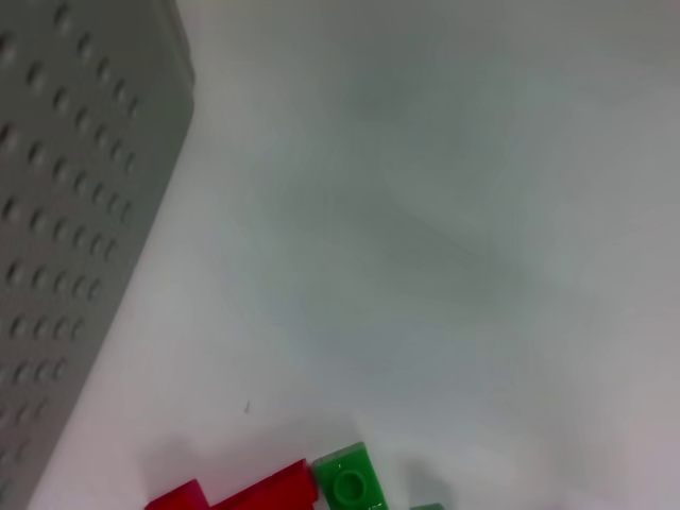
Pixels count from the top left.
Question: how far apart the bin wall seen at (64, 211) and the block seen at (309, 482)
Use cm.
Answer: Approx. 10.0 centimetres.

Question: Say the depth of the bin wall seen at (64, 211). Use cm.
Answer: Approx. 12.8 centimetres.

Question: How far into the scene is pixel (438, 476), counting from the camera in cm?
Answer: Approx. 19.3 centimetres.

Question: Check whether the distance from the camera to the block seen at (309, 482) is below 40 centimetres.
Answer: Yes.

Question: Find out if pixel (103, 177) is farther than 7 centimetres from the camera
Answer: Yes.

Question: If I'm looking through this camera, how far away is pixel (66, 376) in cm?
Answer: Approx. 16.3 centimetres.

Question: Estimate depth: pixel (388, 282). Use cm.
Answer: Approx. 19.8 centimetres.

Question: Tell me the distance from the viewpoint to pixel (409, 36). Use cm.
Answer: Approx. 20.6 centimetres.

